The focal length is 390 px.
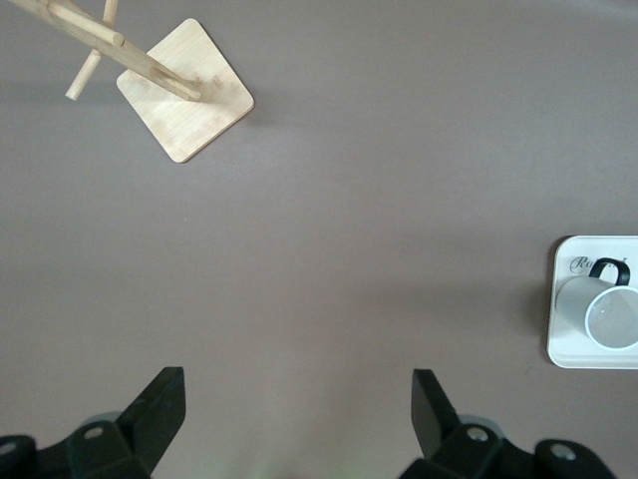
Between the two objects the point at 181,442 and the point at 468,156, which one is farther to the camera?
the point at 181,442

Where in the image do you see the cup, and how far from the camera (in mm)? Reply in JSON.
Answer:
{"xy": [609, 315], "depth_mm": 620}

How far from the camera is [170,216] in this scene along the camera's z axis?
0.634 meters

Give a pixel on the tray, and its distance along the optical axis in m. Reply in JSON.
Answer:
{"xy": [579, 353], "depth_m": 0.634}

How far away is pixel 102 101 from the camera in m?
0.612

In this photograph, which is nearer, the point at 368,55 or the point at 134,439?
the point at 134,439

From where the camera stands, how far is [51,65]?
60.8 cm

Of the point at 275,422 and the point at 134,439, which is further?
the point at 275,422

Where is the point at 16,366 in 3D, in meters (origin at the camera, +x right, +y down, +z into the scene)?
(-0.544, 0.219, 0.682)

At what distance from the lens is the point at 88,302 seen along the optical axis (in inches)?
25.99

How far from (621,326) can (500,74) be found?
1.414 ft

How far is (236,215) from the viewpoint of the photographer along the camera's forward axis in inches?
24.76

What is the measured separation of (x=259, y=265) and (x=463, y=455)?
0.561 meters

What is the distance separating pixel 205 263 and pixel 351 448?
411 mm

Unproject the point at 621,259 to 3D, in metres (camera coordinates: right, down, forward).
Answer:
(0.479, 0.026, 0.612)

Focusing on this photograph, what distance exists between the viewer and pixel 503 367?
2.125ft

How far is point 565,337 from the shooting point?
2.068ft

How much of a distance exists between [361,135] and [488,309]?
352 millimetres

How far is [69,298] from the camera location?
66.0 cm
